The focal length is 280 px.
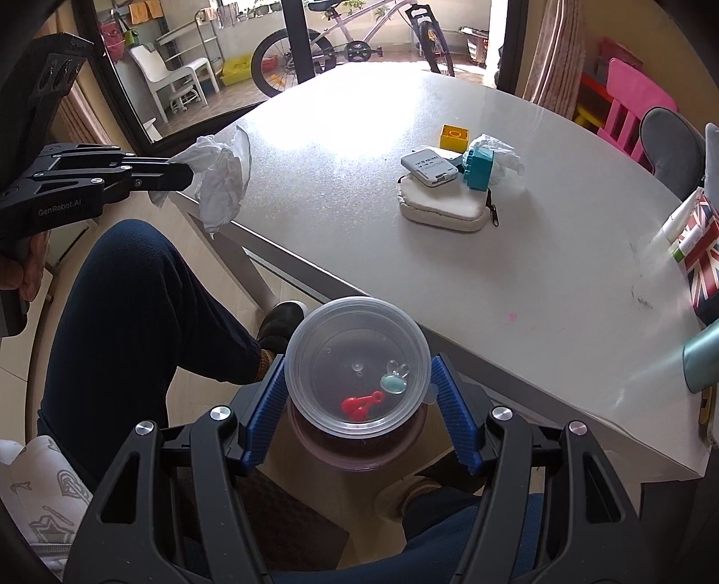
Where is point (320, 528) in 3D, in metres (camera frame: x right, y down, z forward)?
(-0.078, 0.464, 0.390)

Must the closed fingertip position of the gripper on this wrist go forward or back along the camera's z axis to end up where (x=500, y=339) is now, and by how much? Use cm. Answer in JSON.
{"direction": "forward", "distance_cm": 4.4}

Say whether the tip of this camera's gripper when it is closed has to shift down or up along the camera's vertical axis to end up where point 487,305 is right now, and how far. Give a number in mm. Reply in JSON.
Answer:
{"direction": "up", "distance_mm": 26}

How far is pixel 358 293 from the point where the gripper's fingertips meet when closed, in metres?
0.082

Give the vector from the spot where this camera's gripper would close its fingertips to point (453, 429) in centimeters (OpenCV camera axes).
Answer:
(3.1, 1.1, -4.6)

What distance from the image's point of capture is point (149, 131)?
1242 millimetres

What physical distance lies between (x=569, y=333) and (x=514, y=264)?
7.4 centimetres

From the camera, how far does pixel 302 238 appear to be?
0.231 m

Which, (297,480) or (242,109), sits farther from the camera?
(242,109)

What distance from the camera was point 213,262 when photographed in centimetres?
81.4

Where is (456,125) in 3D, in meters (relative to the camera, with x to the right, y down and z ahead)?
(0.134, -0.231, 0.317)

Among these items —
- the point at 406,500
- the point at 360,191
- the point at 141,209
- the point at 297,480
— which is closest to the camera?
the point at 360,191

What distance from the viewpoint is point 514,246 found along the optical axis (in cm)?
21.0

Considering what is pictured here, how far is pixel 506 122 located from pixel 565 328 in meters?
0.334

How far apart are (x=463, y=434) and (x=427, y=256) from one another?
15.6 cm

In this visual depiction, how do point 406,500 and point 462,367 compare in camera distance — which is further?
point 406,500

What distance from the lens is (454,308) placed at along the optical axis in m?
0.188

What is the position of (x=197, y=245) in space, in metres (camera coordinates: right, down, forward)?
(-0.579, -0.164, 0.859)

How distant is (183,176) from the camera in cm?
13.9

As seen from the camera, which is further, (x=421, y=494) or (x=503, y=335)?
(x=421, y=494)

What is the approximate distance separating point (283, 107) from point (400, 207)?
0.339 metres

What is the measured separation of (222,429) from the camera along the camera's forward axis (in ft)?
0.220

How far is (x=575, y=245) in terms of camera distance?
20.6 centimetres

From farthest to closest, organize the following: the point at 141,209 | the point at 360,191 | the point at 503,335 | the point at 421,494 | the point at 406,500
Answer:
the point at 141,209 → the point at 406,500 → the point at 421,494 → the point at 360,191 → the point at 503,335

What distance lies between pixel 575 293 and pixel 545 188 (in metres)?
0.139

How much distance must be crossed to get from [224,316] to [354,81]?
495mm

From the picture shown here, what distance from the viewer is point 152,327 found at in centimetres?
20.6
